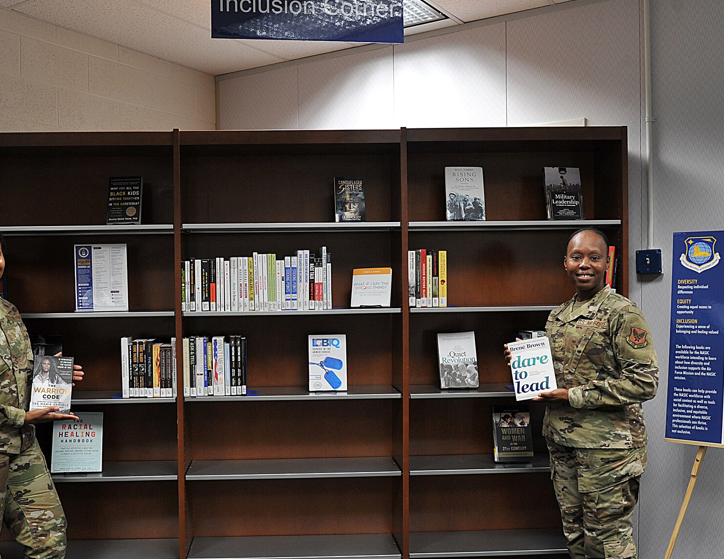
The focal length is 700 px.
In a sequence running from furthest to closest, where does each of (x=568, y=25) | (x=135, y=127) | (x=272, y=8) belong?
(x=135, y=127)
(x=568, y=25)
(x=272, y=8)

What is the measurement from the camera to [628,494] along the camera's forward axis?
2884 mm

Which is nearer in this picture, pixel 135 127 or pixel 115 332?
pixel 115 332

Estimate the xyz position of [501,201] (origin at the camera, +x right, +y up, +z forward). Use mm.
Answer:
(713, 397, 3648)

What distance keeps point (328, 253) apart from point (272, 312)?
0.45 metres

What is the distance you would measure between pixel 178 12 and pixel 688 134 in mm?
2766

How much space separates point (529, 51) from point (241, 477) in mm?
2729

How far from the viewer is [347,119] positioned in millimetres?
4574

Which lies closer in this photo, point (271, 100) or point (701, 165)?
point (701, 165)

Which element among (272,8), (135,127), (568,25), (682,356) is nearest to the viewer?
(272,8)

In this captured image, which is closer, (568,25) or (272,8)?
(272,8)

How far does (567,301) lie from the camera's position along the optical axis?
130 inches

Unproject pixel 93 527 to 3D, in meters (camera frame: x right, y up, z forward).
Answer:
(-1.37, -1.26, 3.50)

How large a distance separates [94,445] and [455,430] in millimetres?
1779

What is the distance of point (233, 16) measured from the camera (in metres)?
2.54

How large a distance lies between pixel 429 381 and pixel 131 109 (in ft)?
8.55

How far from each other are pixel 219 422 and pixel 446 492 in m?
1.22

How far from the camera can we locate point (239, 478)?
3284mm

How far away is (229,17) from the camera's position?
2.54m

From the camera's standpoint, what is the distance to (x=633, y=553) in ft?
9.45

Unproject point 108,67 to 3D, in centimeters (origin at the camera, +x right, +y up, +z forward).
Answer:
(-158, 132, 440)

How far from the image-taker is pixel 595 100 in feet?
12.4

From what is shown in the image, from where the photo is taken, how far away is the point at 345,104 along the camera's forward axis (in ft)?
15.0
